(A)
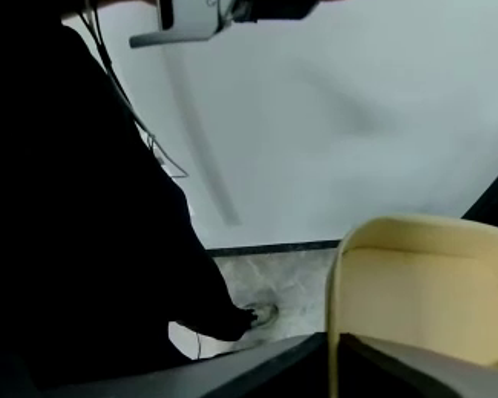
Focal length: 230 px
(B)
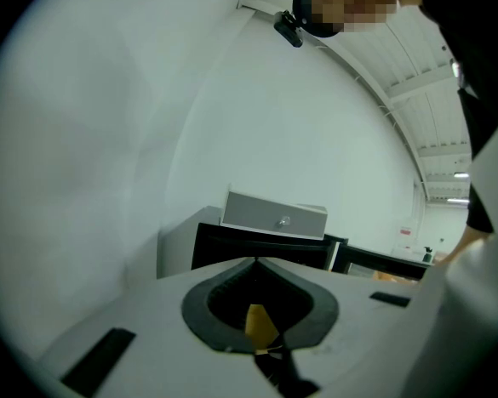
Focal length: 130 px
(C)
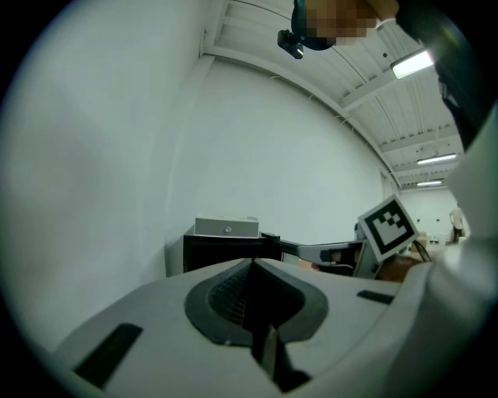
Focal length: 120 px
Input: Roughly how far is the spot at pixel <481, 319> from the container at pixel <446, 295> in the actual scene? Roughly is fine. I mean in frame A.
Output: Roughly 4 cm
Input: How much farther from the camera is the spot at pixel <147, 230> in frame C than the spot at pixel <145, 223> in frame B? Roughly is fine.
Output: 11 cm
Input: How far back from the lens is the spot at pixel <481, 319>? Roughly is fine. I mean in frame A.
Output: Roughly 9 cm
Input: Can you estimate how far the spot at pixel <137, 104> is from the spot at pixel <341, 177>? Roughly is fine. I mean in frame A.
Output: Roughly 63 cm
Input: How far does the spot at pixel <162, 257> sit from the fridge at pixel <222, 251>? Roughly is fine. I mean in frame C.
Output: Roughly 46 cm
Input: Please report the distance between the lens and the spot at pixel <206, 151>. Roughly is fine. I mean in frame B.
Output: Roughly 53 cm
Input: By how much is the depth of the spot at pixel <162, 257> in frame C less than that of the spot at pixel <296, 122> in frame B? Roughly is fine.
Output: 9 cm
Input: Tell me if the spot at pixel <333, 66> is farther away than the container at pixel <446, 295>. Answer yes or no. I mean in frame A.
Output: Yes
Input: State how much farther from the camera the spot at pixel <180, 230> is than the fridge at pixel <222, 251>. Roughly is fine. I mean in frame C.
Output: Roughly 24 cm
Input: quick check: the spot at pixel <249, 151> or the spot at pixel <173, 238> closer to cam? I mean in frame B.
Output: The spot at pixel <173, 238>
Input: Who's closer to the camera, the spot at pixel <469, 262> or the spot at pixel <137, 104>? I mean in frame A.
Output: The spot at pixel <469, 262>
